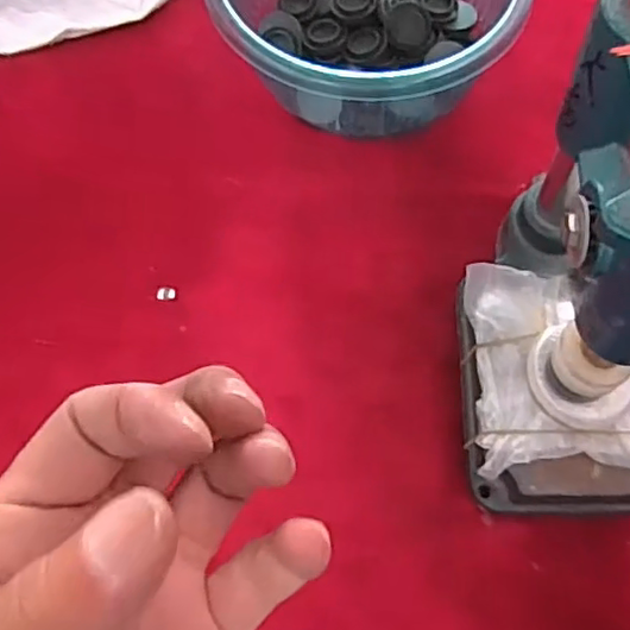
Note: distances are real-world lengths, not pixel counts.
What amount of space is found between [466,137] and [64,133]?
288 mm

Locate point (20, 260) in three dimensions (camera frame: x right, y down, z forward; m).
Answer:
(-0.187, -0.035, 0.476)

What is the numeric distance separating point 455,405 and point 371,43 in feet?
0.895

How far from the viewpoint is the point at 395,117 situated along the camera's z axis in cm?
47.4

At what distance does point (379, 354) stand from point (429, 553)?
0.391 ft

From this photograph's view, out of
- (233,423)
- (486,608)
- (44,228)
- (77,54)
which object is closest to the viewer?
(233,423)

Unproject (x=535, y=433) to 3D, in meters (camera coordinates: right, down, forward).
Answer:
(0.120, 0.064, 0.386)

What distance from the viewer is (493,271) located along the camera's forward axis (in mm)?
402

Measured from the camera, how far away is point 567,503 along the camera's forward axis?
15.50 inches

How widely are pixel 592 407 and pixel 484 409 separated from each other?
0.057 m

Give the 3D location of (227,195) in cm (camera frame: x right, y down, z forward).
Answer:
(-6.0, -8.4, 50.7)

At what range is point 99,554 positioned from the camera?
151 mm

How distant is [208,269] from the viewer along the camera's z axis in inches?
18.95

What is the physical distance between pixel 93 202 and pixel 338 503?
0.258m

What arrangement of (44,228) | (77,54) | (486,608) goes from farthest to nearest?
1. (77,54)
2. (44,228)
3. (486,608)

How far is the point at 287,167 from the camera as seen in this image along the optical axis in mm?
517

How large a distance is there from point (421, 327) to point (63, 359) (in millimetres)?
217

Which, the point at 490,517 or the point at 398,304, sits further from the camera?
the point at 398,304

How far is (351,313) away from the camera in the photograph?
1.514ft

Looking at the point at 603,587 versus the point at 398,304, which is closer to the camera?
the point at 603,587

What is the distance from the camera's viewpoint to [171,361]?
45.2cm

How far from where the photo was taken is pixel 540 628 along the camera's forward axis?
1.229ft

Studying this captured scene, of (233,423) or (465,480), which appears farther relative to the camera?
(465,480)
